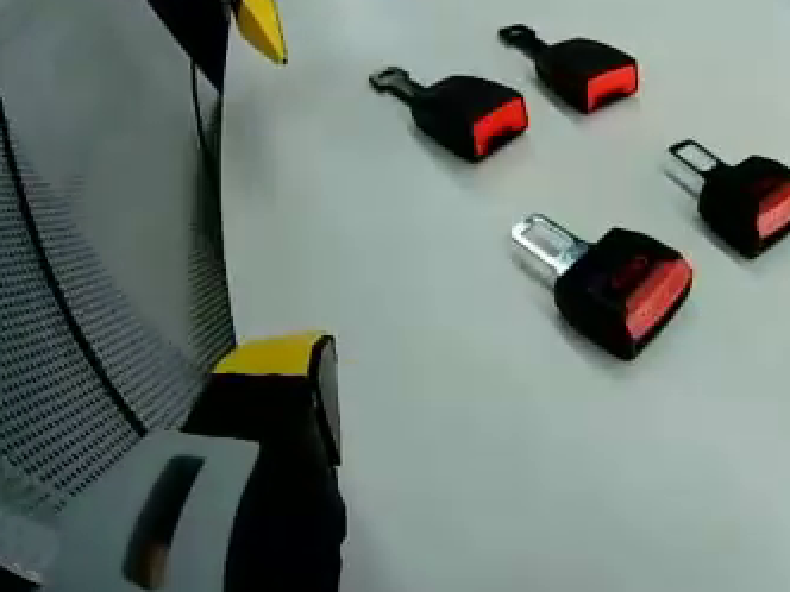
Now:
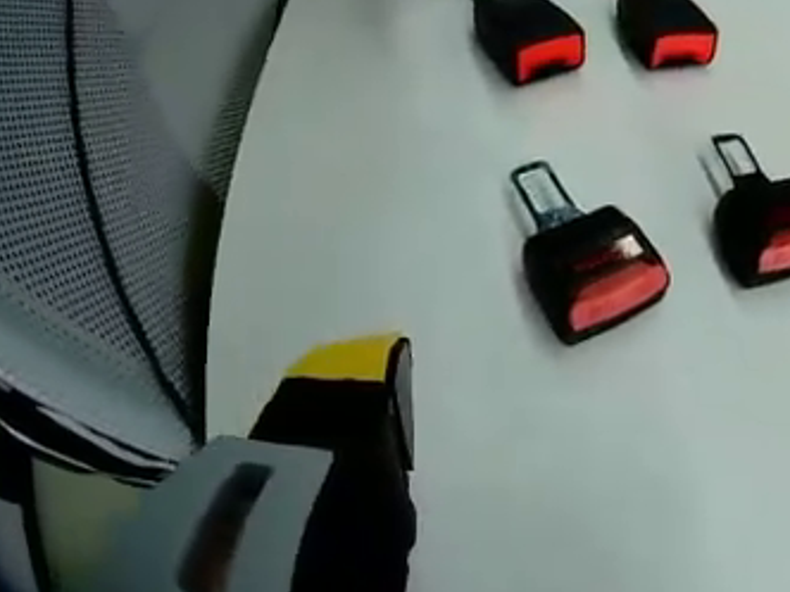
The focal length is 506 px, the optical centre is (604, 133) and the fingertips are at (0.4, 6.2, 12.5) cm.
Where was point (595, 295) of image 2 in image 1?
[639, 304]
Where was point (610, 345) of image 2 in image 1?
[663, 345]
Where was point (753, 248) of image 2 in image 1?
[748, 220]
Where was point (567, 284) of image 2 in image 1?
[612, 302]
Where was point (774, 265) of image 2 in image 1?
[769, 228]
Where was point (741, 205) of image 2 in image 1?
[718, 193]
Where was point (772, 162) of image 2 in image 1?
[725, 153]
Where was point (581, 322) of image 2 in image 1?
[638, 331]
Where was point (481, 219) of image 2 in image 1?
[496, 281]
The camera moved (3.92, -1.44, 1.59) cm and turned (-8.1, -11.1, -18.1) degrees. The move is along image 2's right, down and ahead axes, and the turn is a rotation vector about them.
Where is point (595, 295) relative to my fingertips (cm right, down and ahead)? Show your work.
In image 1: (639, 304)
Lens distortion: small
With the camera's turn undone = (639, 304) rotated by (8.1, 11.1, 18.1) degrees = (691, 249)
Parallax in x = 691 - 595 = 96 px
Pixels from centre = 691 - 604 = 87 px
Depth = (focal length * move right - pixels from centre * move ahead) / parallax = (506 * 3.92 - 87 * 1.59) / 96 = (1983.52 - 138.33) / 96 = 1845.19 / 96 = 19.2 cm
Right of the camera ~ -0.4 cm
Down from the camera ~ 6.4 cm
From the fingertips = (right, down, depth) - fingertips = (-0.4, 6.4, 19.2) - (0.4, 6.2, 12.5) = (-0.8, 0.2, 6.7) cm
Is that point where the fingertips would close? no
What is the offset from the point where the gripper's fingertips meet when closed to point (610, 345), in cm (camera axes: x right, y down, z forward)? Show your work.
In image 1: (663, 345)
Lens distortion: small
With the camera's turn undone = (663, 345) rotated by (8.1, 11.1, 18.1) degrees = (701, 293)
Parallax in x = 701 - 610 = 91 px
Pixels from centre = 701 - 604 = 97 px
Depth = (focal length * move right - pixels from centre * move ahead) / parallax = (506 * 3.92 - 97 * 1.59) / 91 = (1983.52 - 154.23) / 91 = 1829.29 / 91 = 20.1 cm
Right of the camera ~ 0.3 cm
Down from the camera ~ 9.0 cm
From the fingertips = (right, down, depth) - fingertips = (0.3, 9.0, 20.1) - (0.4, 6.2, 12.5) = (-0.1, 2.8, 7.6) cm
Is that point where the fingertips would close? no
